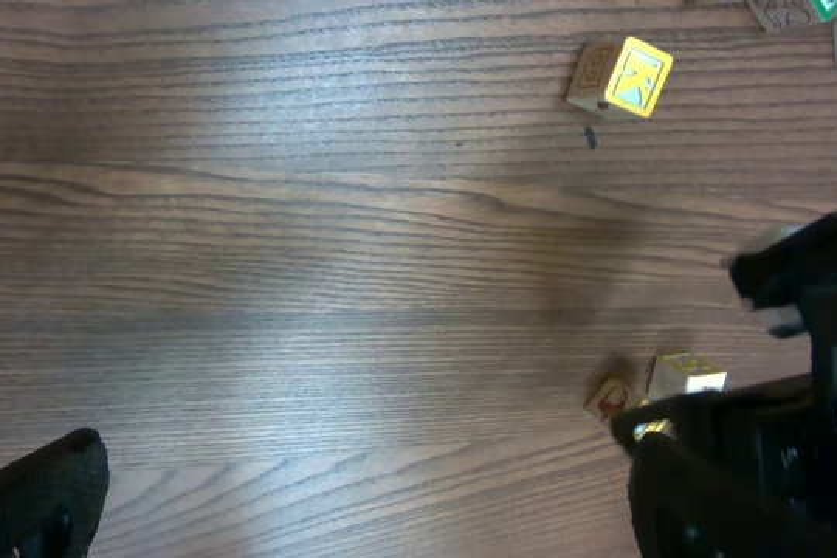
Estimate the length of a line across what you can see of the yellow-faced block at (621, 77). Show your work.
Actual size ≈ 4.1 cm
Edges: (580, 61), (659, 93)
Apparent size = √((659 − 580)² + (93 − 61)²) = 85 px
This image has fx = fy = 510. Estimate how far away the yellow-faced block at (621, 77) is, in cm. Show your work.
Depth = focal length × actual size ÷ apparent size = 510 × 4.1 ÷ 85 = 24.6 cm
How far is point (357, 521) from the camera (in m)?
0.319
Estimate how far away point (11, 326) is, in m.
0.230
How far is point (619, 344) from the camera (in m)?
0.329
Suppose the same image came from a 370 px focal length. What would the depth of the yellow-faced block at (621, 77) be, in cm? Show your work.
Depth = focal length × actual size ÷ apparent size = 370 × 4.1 ÷ 85 = 17.8 cm
